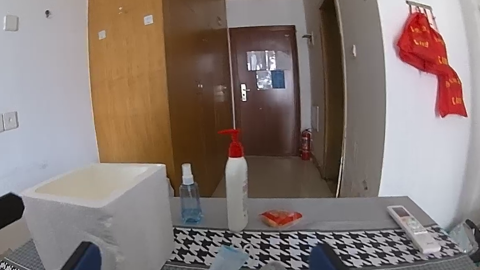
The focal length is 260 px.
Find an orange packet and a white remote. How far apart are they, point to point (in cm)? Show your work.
Orange packet: pixel (282, 218), depth ~ 49.2 cm
White remote: pixel (413, 227), depth ~ 37.8 cm
Difference in the image plane ~ 26.2 cm
Depth difference = 49.2 - 37.8 = 11.4 cm
Straight-line distance = sqrt(difference in the image plane**2 + depth difference**2) = sqrt(26.2**2 + 11.4**2) = 28.6 cm
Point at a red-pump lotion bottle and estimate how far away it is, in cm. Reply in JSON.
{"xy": [237, 192], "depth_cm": 48.0}
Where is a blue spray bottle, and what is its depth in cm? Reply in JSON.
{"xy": [190, 196], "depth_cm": 54.2}
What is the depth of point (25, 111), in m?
1.105
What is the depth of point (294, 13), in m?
3.227
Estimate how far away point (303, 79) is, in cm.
351.2
